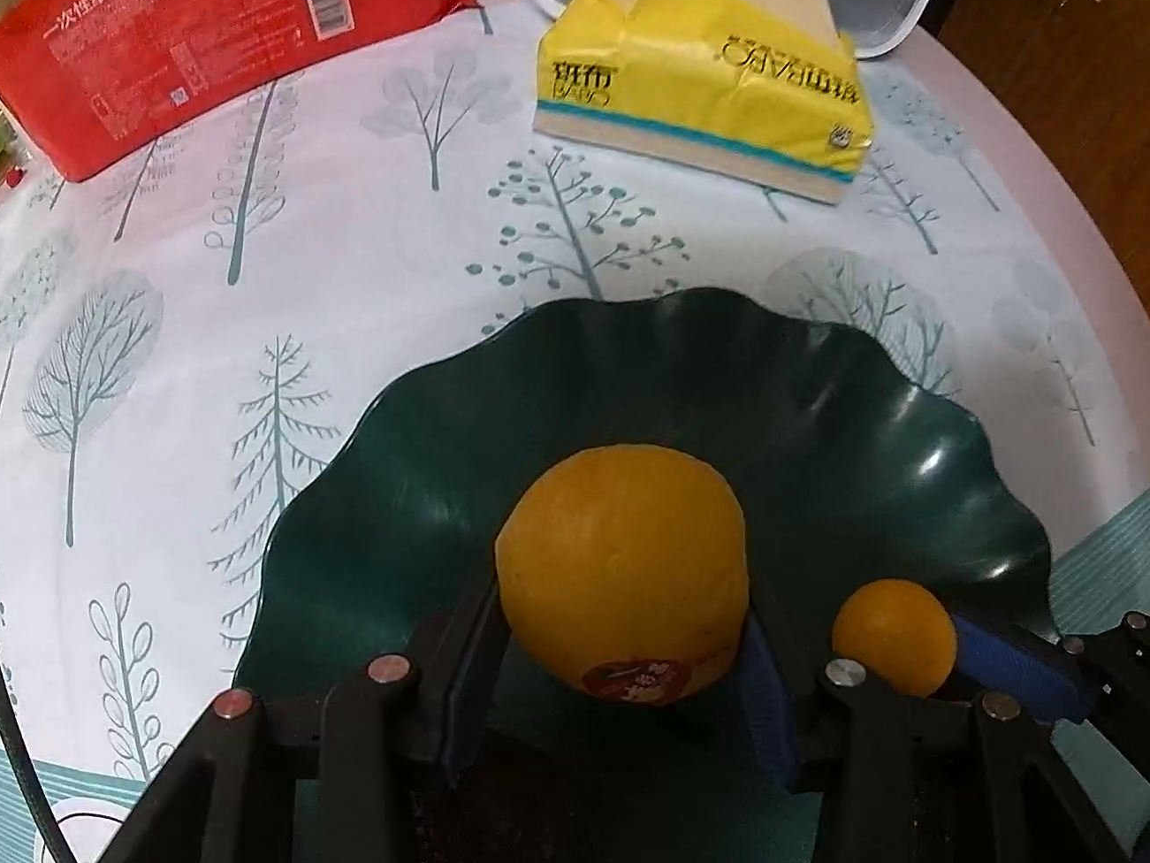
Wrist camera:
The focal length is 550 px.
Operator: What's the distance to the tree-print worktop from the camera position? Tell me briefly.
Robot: 0.168 meters from the camera.
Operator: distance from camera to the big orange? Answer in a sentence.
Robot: The big orange sits about 0.090 meters away.
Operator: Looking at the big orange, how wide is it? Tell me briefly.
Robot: Maybe 0.046 meters.
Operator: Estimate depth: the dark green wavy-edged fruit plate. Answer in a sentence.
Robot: The depth is 0.151 meters.
